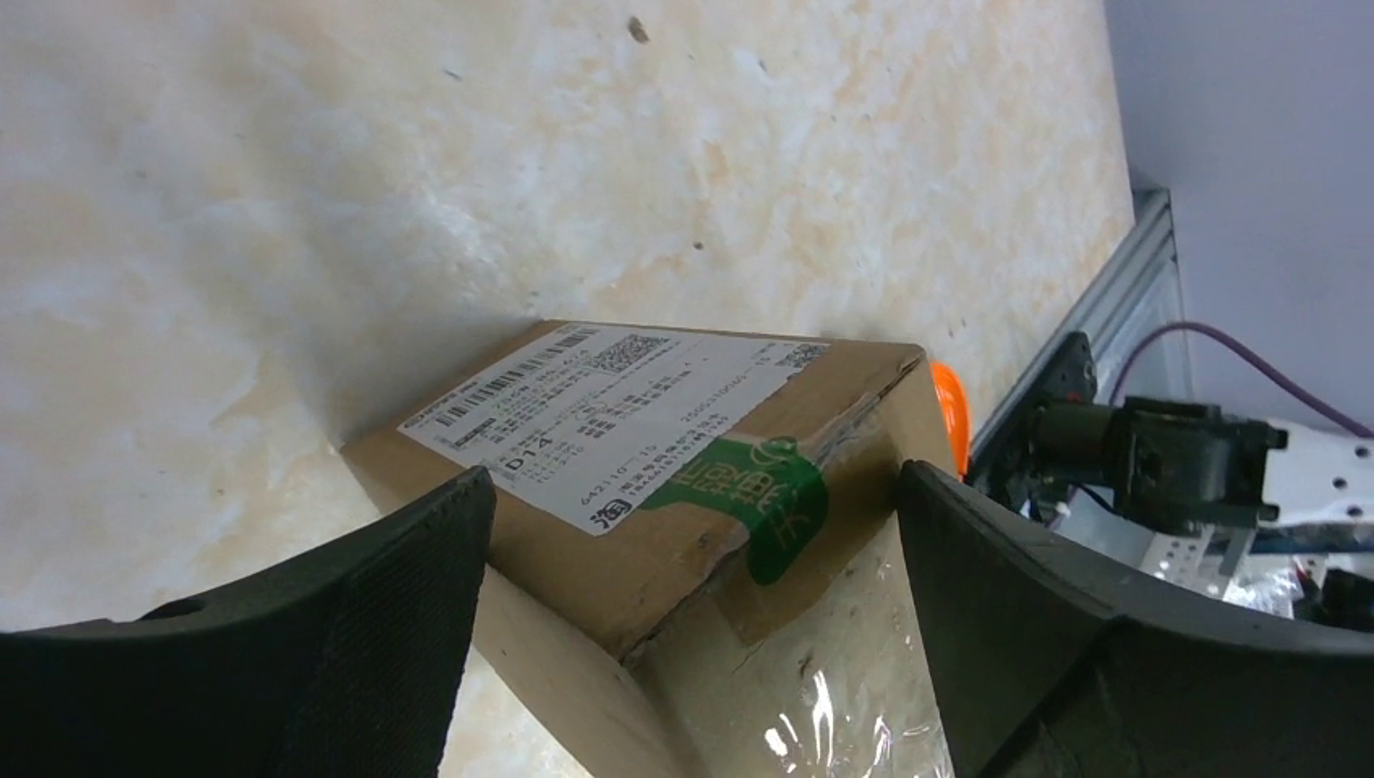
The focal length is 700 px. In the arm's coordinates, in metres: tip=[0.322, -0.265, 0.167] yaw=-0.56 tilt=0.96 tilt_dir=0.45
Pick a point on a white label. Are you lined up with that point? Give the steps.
White label: pixel (593, 412)
Spot straight below the gripper: (698, 479)
Offset right in the picture ≈ -0.002 m
Offset up in the picture ≈ 0.011 m
Picture right, in the arm's axes = (cos(yaw), sin(yaw)) = (cos(-0.56), sin(-0.56)) = (0.847, -0.531)
Picture up, in the arm's axes = (-sin(yaw), cos(yaw)) = (0.531, 0.847)
Move = offset right × picture right + offset up × picture up = -0.002 × (0.847, -0.531) + 0.011 × (0.531, 0.847) = (0.004, 0.010) m
Target = tip + move = (0.322, -0.265) + (0.004, 0.010) = (0.326, -0.255) m
Distance to move = √(0.004² + 0.010²) = 0.011 m
Lined up (within 0.02 m)? 0.011 < 0.02, so yes
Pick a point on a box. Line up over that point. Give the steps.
Box: pixel (689, 453)
Spot straight below the gripper: (698, 479)
Offset right in the picture ≈ -0.003 m
Offset up in the picture ≈ 0.006 m
Picture right, in the arm's axes = (cos(yaw), sin(yaw)) = (cos(-0.56), sin(-0.56)) = (0.847, -0.531)
Picture up, in the arm's axes = (-sin(yaw), cos(yaw)) = (0.531, 0.847)
Move = offset right × picture right + offset up × picture up = -0.003 × (0.847, -0.531) + 0.006 × (0.531, 0.847) = (0.001, 0.007) m
Target = tip + move = (0.322, -0.265) + (0.001, 0.007) = (0.323, -0.258) m
Distance to move = √(0.001² + 0.007²) = 0.007 m
Lined up already (within 0.02 m)? 0.007 < 0.02, so yes
